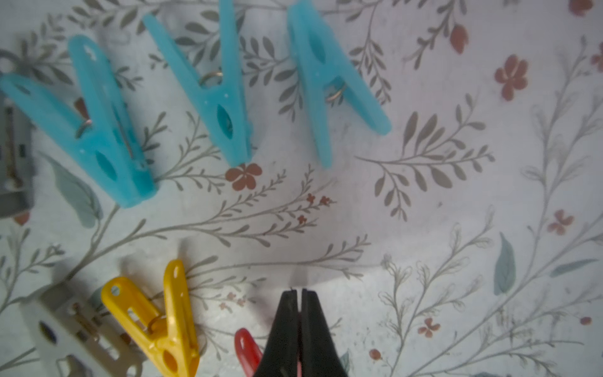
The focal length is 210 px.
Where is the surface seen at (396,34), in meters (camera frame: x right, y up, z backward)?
(0.041, 0.059, -0.088)

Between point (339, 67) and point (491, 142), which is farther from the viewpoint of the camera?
point (491, 142)

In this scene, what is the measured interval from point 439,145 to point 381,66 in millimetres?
44

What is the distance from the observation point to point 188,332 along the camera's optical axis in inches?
3.85

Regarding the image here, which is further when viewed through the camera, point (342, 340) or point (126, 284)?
point (342, 340)

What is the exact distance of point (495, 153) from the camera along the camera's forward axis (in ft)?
0.335

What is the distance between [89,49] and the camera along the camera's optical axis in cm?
7.4

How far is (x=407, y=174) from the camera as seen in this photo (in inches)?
3.93

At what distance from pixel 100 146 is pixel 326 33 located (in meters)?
0.089

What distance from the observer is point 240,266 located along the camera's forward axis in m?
0.101

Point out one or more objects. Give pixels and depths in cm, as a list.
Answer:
- red clothespin [246, 350]: 9.8 cm

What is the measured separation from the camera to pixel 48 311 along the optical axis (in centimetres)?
8.5

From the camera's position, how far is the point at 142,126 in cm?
8.6

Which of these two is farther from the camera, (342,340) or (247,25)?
(342,340)

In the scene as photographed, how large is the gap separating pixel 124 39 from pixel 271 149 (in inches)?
2.63

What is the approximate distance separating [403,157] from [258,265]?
84mm

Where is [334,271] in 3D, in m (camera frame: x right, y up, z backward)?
(0.018, -0.041, -0.106)

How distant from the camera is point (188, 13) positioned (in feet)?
0.263
